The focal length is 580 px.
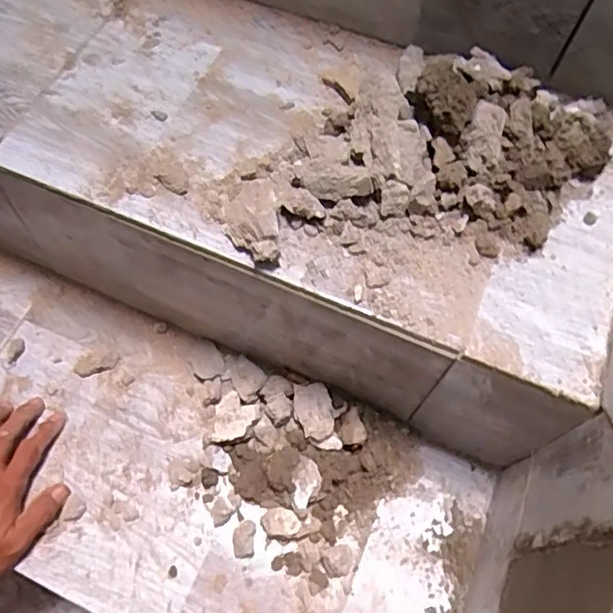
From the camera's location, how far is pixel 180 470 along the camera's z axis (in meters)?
0.538

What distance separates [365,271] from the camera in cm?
43.1

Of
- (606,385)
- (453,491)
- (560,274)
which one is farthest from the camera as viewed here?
(453,491)

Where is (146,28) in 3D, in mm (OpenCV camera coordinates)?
(-153, -266, 535)

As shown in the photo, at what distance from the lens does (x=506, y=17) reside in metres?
0.488

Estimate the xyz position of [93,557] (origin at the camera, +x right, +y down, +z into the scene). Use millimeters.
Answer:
(-187, 219, 506)

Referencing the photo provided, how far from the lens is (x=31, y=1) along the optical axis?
1.803 feet

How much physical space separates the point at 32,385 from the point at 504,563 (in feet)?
1.487

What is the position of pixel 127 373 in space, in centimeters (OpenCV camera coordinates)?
(-18.1, 6.6, 57.4)

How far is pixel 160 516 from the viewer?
0.524m

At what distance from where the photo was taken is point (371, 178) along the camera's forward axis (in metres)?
0.440

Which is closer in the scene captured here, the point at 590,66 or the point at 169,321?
the point at 590,66

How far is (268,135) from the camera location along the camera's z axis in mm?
487

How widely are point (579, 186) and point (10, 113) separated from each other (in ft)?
1.567

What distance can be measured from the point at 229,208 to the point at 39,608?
1.698 feet

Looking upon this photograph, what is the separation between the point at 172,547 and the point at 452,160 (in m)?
0.404

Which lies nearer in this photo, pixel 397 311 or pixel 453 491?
pixel 397 311

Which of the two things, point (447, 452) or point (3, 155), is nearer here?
point (3, 155)

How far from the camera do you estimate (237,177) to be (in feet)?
1.514

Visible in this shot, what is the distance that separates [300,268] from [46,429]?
302 millimetres

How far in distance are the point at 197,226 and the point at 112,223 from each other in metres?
0.075

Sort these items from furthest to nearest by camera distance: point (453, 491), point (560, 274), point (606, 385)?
1. point (453, 491)
2. point (560, 274)
3. point (606, 385)

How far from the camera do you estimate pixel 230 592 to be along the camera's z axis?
50.1 centimetres
